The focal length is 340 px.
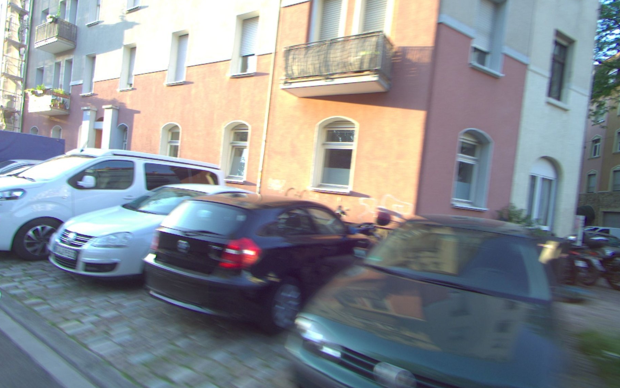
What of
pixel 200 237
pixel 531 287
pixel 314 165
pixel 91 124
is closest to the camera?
pixel 531 287

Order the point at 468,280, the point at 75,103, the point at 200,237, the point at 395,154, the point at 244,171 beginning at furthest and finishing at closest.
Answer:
the point at 75,103 > the point at 244,171 > the point at 395,154 > the point at 468,280 > the point at 200,237

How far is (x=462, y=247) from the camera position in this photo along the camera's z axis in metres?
2.91

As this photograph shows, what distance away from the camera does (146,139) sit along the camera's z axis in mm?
14632

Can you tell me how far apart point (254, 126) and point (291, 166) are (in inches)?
85.6

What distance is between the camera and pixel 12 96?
21.5 m

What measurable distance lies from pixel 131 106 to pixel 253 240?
1477 cm

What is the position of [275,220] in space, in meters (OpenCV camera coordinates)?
(-0.37, 0.28, 3.69)

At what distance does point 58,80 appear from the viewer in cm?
2040

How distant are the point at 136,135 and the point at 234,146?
18.3 feet

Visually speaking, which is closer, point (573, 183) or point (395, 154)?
point (395, 154)

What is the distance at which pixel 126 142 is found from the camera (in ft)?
50.6

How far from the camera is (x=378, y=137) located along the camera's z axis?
8650 millimetres

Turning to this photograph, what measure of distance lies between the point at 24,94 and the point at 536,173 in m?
28.6

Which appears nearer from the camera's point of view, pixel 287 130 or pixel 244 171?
pixel 287 130

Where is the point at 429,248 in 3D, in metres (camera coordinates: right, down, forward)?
(1.14, 0.50, 3.17)

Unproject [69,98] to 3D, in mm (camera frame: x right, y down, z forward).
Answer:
(-13019, -4989, 18753)

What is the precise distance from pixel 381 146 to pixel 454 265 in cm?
611

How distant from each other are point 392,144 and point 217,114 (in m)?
6.77

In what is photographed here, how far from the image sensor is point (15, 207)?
5236 mm

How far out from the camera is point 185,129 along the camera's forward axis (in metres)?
13.2

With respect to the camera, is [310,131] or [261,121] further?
[261,121]

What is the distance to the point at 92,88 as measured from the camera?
18.1 m
